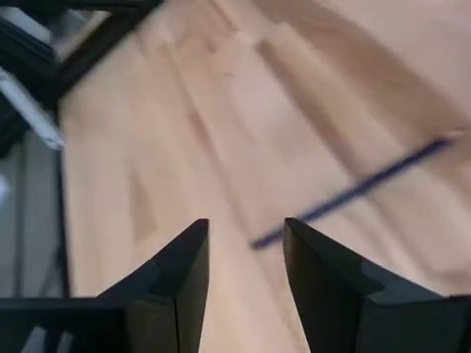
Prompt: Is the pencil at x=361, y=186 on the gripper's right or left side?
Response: right

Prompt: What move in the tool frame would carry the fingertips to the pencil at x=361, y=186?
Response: right 9.5 cm, down 3.5 cm, forward 12.4 cm

